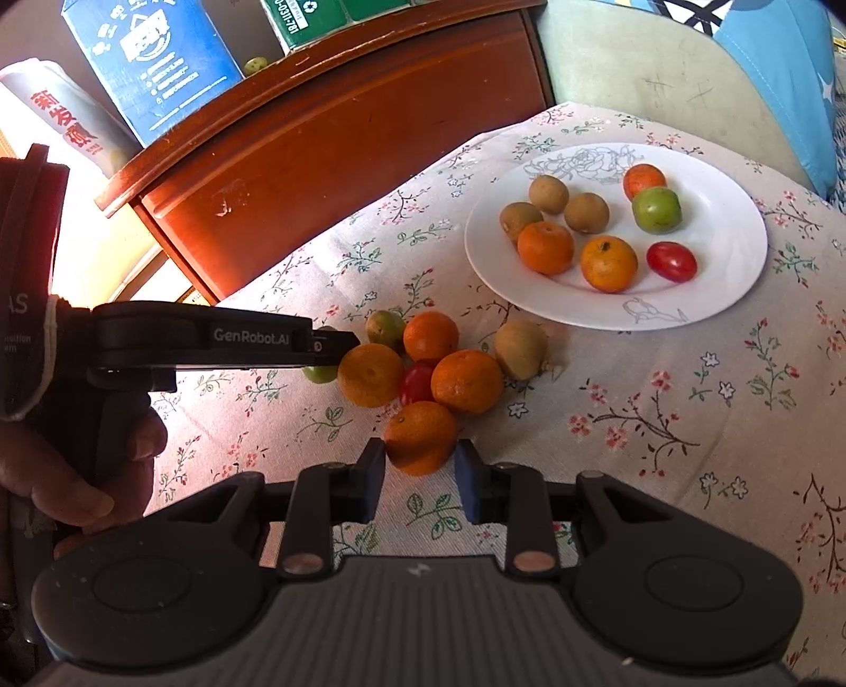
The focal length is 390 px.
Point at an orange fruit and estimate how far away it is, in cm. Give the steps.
Pixel: (421, 435)
Endpoints: (402, 470), (438, 404)
Span in the image = sqrt((438 - 402)^2 + (470 - 404)^2) = 75 px
Actual span: about 2.8 cm
Distance from the camera = focal length * actual span / span in the image = 390 * 2.8 / 75 = 14.6 cm
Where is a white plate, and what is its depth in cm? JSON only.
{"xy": [724, 230], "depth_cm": 17.8}
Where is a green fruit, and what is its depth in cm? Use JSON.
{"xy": [656, 208], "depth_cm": 18.7}
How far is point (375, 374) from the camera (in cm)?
19.5
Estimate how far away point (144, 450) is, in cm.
12.2
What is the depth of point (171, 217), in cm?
29.7
